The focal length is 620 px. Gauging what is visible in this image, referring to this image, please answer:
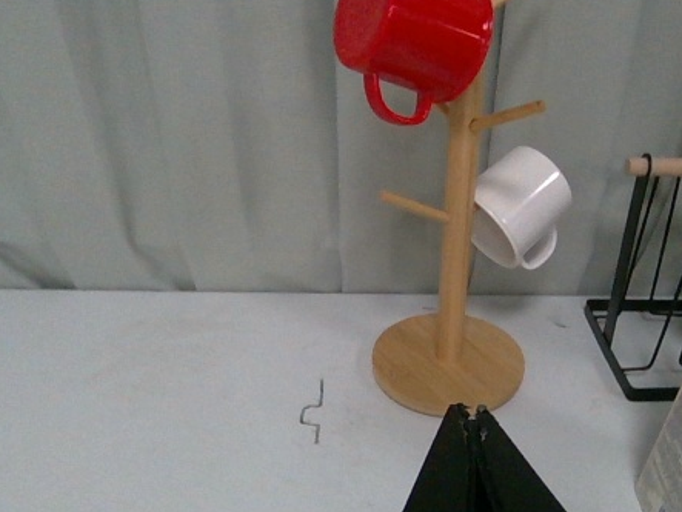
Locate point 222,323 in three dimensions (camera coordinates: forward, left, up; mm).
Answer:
(582, 109, -63)

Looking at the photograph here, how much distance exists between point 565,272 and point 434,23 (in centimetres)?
32.8

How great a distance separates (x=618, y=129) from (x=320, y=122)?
24.7 cm

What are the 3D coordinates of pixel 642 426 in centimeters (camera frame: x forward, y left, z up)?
(44.6, -23.1, -13.1)

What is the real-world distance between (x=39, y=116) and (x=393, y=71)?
1.029ft

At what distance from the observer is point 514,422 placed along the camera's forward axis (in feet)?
1.49

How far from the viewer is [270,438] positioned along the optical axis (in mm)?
453

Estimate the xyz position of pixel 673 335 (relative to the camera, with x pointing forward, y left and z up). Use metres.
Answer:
(0.534, -0.305, -0.073)

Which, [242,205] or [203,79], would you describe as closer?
[203,79]

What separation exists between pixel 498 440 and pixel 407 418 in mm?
391

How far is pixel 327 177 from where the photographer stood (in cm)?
53.3

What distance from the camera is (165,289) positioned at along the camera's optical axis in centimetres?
63.4

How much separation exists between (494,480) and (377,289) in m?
0.53

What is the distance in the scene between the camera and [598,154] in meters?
0.50

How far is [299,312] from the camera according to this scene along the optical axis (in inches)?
23.31

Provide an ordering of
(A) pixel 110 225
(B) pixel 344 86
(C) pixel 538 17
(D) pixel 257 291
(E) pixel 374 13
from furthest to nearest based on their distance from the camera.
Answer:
(D) pixel 257 291
(A) pixel 110 225
(B) pixel 344 86
(C) pixel 538 17
(E) pixel 374 13

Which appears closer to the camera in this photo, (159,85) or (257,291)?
(159,85)

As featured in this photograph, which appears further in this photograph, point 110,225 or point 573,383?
point 110,225

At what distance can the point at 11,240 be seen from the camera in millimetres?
606

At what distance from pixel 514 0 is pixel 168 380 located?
0.40 meters

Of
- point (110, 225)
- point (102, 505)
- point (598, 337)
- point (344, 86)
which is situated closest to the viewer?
point (102, 505)

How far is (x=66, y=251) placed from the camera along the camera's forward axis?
23.71 inches

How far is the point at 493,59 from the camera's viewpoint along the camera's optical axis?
1.527 feet
